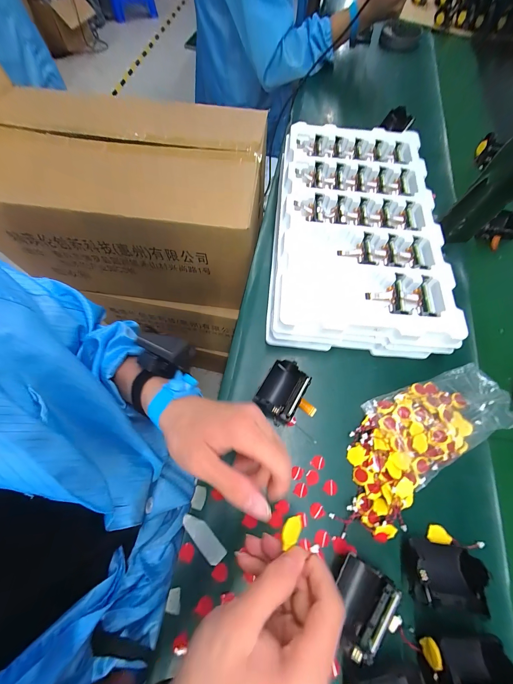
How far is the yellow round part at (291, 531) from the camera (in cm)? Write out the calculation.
Edge pixels: (297, 515), (284, 551)
Real span ≈ 3.1 cm
Span in pixels = √((297 - 284)² + (551 - 515)²) = 38 px
Focal length ≈ 260 px
Depth = focal length · real span / span in pixels = 260 · 3.1 / 38 = 21.2 cm
